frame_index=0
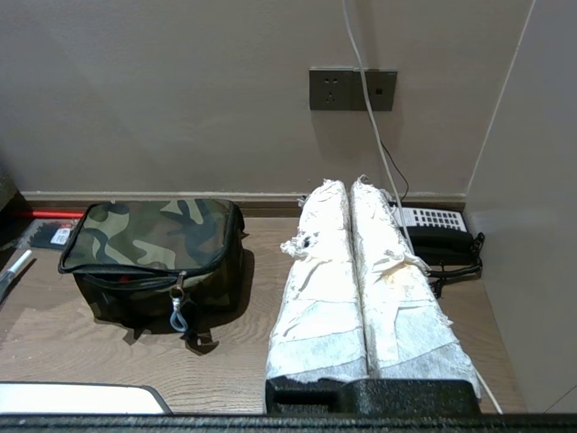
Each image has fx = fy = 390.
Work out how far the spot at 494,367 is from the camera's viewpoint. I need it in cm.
Roughly 73.1 centimeters from the viewpoint.
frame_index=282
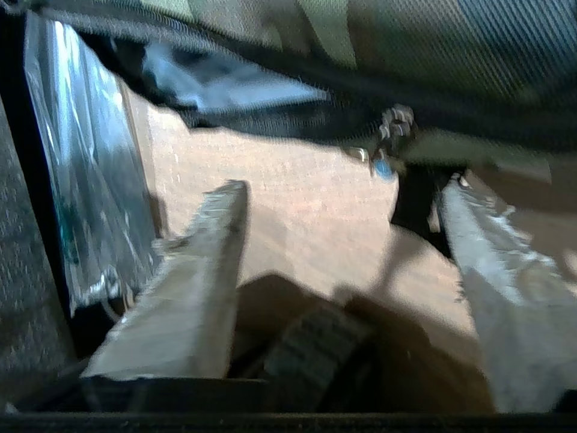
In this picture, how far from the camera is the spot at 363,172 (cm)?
It's about 32.0 centimeters away.
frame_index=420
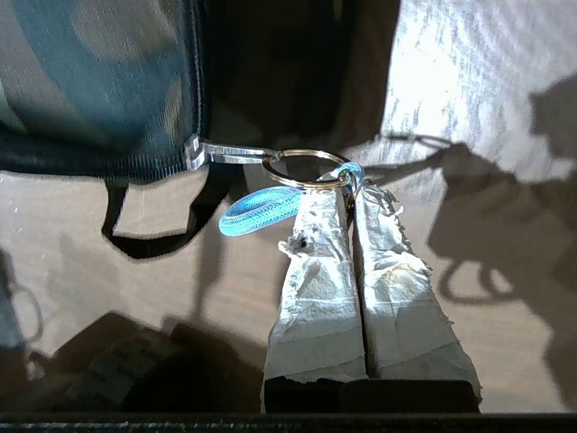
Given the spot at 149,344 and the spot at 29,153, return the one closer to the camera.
The spot at 29,153 is the nearer one.
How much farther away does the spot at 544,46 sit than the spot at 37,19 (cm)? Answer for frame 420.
5.6 centimeters behind.
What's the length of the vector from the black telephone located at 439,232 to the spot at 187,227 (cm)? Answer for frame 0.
It's about 56.4 centimeters.
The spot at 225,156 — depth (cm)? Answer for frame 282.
Somewhere near 42.4 centimeters.
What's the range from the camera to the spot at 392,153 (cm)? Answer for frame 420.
The spot at 392,153 sits about 28.0 centimeters away.
